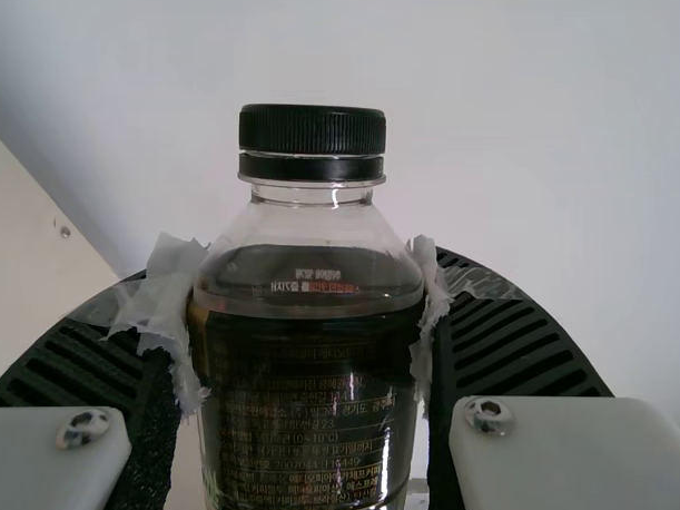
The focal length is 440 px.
camera-to-point (115, 28) distance	0.39 metres
depth at point (7, 267)	0.48 metres
point (119, 182) depth estimate	0.55 metres
point (138, 134) camera range	0.49 metres
point (444, 135) depth estimate	0.48 metres
distance camera to point (229, 162)	0.53 metres
point (510, 30) depth value	0.39 metres
